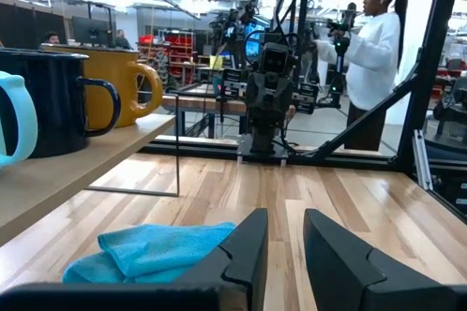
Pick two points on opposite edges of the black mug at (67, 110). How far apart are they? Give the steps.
Physical span ≈ 9.3 cm
Edge pixels: (41, 50), (84, 147)
Span in the image = sqrt((84 - 41)^2 + (147 - 50)^2) = 106 px
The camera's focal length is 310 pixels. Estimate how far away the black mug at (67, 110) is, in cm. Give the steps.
Distance = focal length * physical span / span in the image = 310 * 9.3 / 106 = 27.2 cm
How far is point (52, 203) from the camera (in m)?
0.209
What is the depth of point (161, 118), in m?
0.473
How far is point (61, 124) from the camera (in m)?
0.274
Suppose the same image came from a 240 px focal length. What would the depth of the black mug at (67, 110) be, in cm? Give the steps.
Distance = focal length * physical span / span in the image = 240 * 9.3 / 106 = 21.1 cm
